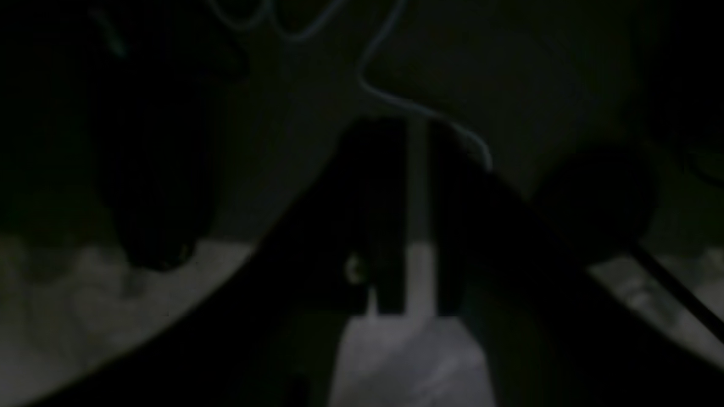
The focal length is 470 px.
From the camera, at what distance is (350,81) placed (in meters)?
0.425

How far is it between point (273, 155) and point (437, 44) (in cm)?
18.6

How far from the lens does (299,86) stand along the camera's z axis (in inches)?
16.72

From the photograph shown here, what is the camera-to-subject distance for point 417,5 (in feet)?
1.304

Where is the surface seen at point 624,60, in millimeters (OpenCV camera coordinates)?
(262, -143, 433)

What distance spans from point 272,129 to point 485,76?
0.207 m

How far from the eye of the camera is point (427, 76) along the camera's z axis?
0.427 metres

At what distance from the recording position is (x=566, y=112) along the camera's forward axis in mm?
454

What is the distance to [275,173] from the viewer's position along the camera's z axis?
462 mm

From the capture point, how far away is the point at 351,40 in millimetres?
408

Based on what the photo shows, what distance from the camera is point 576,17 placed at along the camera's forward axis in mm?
411

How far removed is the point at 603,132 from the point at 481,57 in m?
0.164

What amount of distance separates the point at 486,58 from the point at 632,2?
15.1 centimetres

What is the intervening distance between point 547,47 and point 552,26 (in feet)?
0.061

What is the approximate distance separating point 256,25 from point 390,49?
0.379 ft

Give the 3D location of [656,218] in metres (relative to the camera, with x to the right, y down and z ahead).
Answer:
(0.356, 0.018, 0.525)

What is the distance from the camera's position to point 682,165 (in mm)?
493

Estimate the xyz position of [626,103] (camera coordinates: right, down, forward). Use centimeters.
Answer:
(27.7, -10.4, 45.5)
